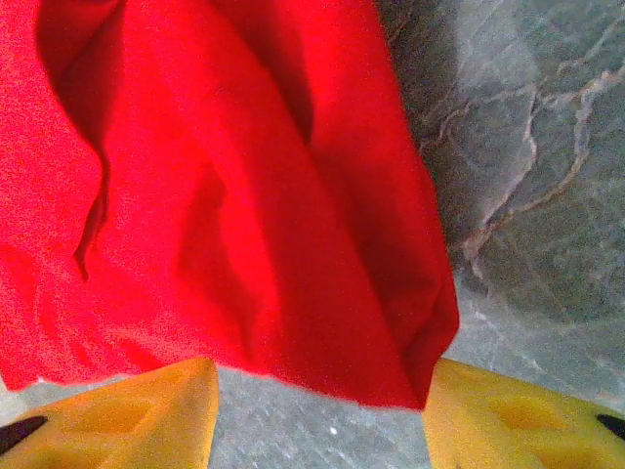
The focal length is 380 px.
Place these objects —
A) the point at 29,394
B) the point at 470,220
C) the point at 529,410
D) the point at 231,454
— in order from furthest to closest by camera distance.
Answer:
1. the point at 29,394
2. the point at 231,454
3. the point at 470,220
4. the point at 529,410

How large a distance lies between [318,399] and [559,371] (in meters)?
0.095

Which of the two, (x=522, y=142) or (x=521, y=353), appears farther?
(x=521, y=353)

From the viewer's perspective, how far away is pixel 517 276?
0.304 feet

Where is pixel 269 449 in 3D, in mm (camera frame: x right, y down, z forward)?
(-26, 122, 211)

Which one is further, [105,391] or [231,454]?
[231,454]

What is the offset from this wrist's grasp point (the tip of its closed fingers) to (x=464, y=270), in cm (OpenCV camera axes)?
(3.8, -2.5, 0.6)

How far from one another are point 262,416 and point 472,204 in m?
0.161

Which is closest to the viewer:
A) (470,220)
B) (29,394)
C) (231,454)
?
(470,220)

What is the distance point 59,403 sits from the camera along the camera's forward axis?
2.72 inches

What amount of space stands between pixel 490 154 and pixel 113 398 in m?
0.091

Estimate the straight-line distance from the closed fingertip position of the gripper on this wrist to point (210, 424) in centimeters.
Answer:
3.1

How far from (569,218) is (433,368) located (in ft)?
0.145

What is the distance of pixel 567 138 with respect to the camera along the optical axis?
0.245 feet

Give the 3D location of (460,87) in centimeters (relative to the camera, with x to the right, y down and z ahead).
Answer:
(3.0, -3.0, 8.0)

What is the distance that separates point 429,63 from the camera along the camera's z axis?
81 mm

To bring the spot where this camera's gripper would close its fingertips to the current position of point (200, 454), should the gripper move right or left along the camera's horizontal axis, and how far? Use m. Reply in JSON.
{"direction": "left", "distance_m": 0.027}

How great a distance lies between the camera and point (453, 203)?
9.3 centimetres

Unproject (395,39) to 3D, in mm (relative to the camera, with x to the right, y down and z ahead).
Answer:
(17, -42, 83)

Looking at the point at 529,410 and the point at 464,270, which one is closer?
the point at 529,410

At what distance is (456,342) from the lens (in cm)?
11.1

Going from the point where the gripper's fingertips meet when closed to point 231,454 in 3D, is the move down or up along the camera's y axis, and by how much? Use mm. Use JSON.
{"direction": "down", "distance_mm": 108}

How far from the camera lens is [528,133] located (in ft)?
0.255

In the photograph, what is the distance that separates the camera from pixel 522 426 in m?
0.073

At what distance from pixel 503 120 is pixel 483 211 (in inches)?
0.84

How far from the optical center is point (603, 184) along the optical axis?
0.247 feet
